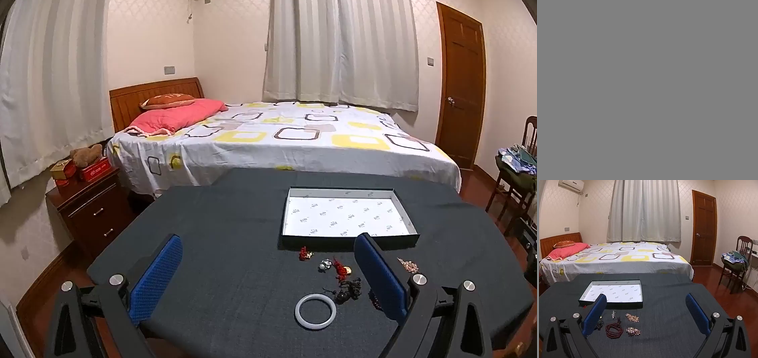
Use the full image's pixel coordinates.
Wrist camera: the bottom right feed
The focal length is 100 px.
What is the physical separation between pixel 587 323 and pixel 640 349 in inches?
10.57

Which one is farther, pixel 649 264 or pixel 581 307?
pixel 649 264

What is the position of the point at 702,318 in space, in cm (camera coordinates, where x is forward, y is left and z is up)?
(6.9, -4.9, -4.5)

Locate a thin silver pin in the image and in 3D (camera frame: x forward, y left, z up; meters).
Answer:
[613,314], at (0.361, 0.147, -0.194)

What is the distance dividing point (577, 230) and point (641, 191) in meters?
1.85

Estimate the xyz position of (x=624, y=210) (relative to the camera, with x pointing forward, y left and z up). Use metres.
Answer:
(1.791, 0.503, 1.268)

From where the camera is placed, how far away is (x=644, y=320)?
34.9 centimetres

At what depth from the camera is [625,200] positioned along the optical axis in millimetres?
1703

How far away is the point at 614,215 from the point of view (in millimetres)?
1840

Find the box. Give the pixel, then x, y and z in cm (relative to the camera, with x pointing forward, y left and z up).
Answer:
[613, 304], at (39.4, 15.7, -15.9)

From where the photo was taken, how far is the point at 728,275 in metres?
1.29

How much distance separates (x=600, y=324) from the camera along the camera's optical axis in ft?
0.98

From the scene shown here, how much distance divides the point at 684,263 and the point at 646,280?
38.8 cm

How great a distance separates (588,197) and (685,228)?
2.65m

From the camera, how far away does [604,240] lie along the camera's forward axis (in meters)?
2.10

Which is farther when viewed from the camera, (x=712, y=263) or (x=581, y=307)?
(x=712, y=263)

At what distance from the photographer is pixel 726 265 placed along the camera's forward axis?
121.2 centimetres

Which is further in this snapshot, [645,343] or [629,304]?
[629,304]

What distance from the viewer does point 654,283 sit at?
0.64 metres
